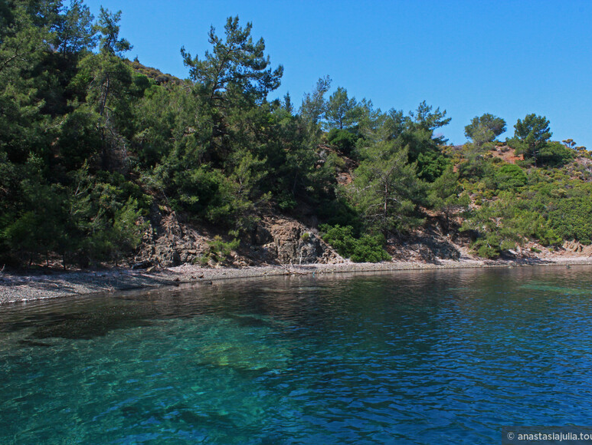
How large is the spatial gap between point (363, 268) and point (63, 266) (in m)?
31.6

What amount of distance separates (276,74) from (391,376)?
4609 cm

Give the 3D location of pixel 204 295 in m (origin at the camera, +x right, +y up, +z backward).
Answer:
(-6.53, -5.14, -26.19)

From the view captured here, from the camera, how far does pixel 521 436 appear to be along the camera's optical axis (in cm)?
783

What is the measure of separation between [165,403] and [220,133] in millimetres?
44340

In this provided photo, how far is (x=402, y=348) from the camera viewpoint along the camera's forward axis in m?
14.1

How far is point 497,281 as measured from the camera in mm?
34616

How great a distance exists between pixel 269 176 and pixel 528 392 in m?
45.9

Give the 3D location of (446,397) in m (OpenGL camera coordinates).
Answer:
(4.04, -4.68, -9.77)

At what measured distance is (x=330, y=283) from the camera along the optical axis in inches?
1320

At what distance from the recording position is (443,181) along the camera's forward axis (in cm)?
6079

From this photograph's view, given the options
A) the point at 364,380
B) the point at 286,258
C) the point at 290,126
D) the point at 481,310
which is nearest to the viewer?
the point at 364,380

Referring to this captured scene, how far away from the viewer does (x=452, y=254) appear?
5633cm

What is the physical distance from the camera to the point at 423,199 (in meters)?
58.2

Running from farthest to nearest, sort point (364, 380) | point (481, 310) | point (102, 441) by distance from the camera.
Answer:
point (481, 310) → point (364, 380) → point (102, 441)

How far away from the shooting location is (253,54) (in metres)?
47.4

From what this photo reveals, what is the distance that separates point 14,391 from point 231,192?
34112mm

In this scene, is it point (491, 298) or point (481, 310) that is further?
point (491, 298)

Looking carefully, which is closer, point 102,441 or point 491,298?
point 102,441

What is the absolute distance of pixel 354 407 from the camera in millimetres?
9317

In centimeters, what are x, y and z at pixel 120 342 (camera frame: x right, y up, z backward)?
(-696, -476, -1468)

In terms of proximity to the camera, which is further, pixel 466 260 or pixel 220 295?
pixel 466 260

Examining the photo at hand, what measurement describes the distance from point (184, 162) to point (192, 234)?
27.7 ft
